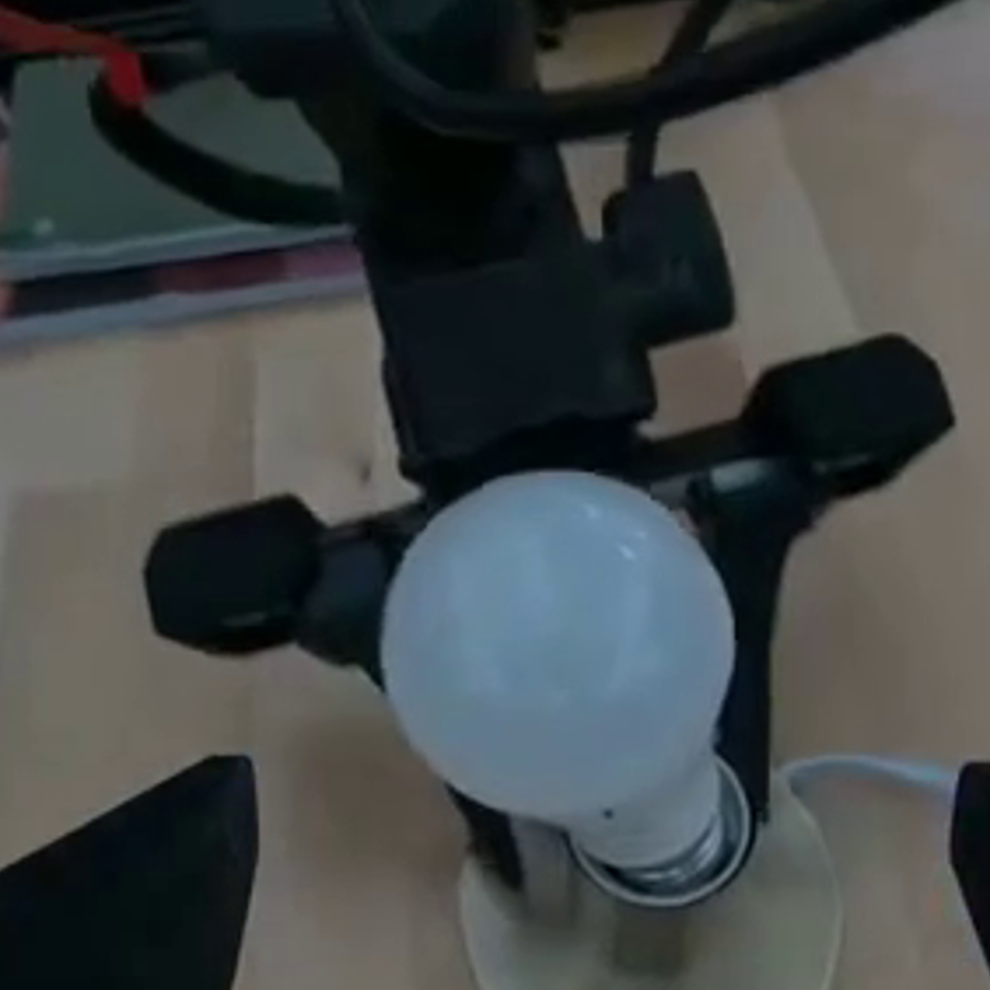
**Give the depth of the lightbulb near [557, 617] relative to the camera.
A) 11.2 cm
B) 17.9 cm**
B

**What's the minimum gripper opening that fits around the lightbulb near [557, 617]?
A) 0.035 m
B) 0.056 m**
B

